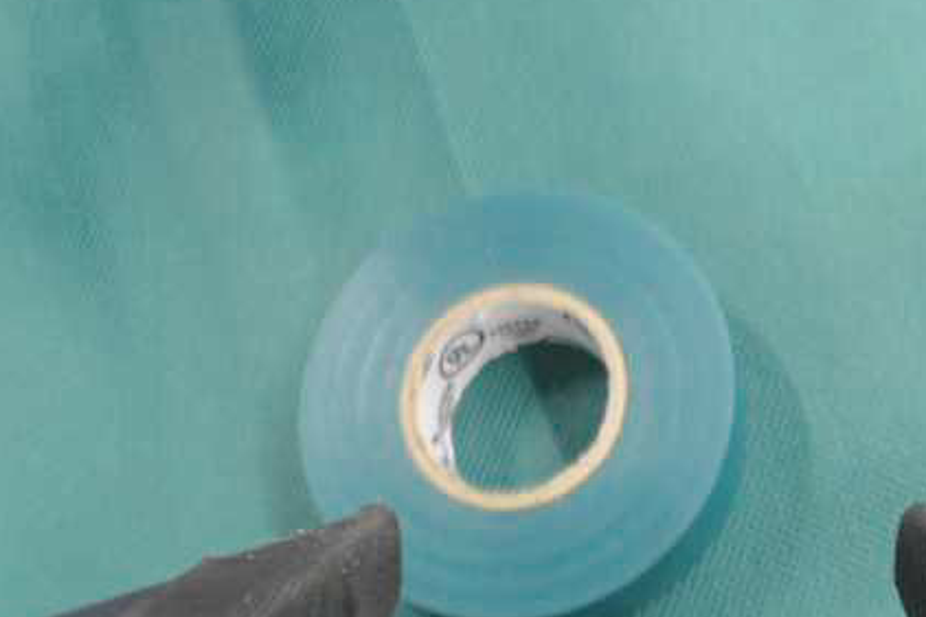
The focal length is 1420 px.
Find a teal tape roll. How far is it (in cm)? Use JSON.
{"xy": [494, 275], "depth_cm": 22.7}
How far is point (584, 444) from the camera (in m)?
0.235
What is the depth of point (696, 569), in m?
0.227
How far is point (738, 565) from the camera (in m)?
0.226
